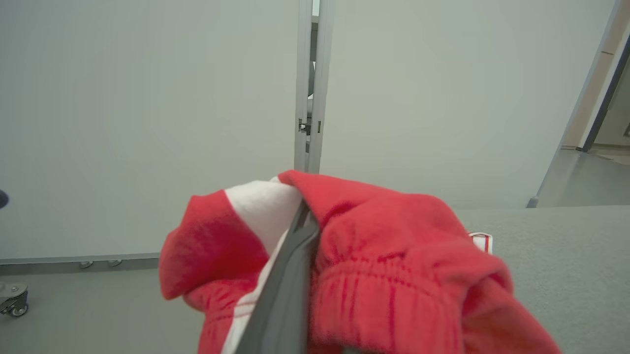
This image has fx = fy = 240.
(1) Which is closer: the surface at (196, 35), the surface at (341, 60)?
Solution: Checking the surface at (196, 35) against the surface at (341, 60), the one with less depth is the surface at (196, 35).
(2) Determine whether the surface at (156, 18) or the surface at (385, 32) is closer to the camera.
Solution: Of the surface at (156, 18) and the surface at (385, 32), the one in front from the camera's view is the surface at (156, 18).
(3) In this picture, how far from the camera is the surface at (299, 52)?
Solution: Measured from the camera, the surface at (299, 52) is 58.8 centimeters away.
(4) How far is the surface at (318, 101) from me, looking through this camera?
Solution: From the viewpoint of this photo, the surface at (318, 101) is 63.9 centimeters away.
